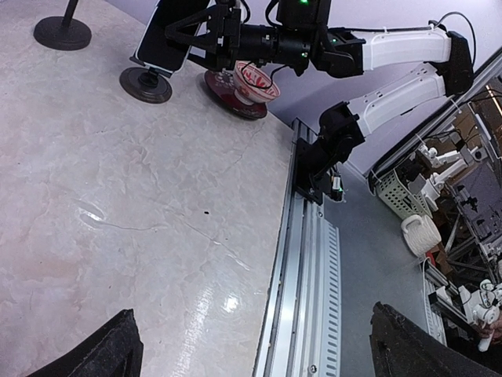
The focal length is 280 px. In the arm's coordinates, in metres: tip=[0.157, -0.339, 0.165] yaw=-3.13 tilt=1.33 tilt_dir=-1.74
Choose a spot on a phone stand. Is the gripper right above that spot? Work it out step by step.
Phone stand: at (143, 82)
Where the gripper would land: (145, 367)
Gap right in the image ≈ -0.111 m
Gap up in the image ≈ 0.372 m
Image right, in the arm's axes = (cos(yaw), sin(yaw)) = (cos(-3.13), sin(-3.13)) = (-1.000, -0.012)
Image up, in the arm's axes = (-sin(yaw), cos(yaw)) = (0.012, -1.000)
Move = gap right · image right + gap up · image up = -0.111 · (-1.000, -0.012) + 0.372 · (0.012, -1.000) = (0.115, -0.371) m
Goal = tip + move = (0.157, -0.339) + (0.115, -0.371) = (0.272, -0.710) m
Distance to move = √(0.115² + (-0.371)²) = 0.388 m
Lined up (within 0.02 m)? 0.388 ≥ 0.02, so no
